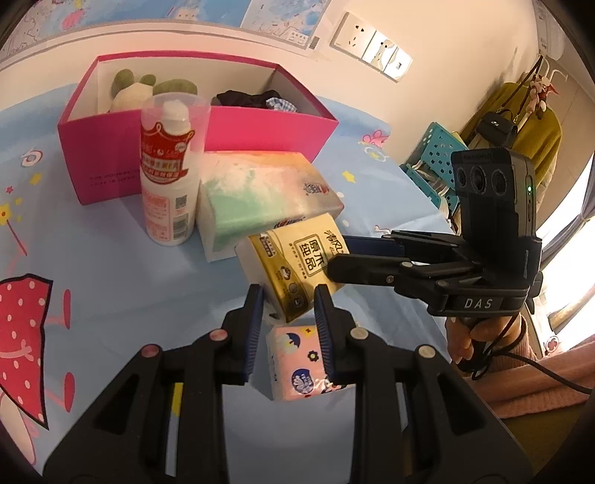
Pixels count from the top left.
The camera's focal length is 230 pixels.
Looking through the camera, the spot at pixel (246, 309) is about 9.4 cm away.
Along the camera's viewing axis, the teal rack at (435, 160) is 71.6 cm out.
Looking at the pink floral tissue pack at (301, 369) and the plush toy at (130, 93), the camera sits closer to the pink floral tissue pack.
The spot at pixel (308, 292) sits 12.8 cm from the camera.
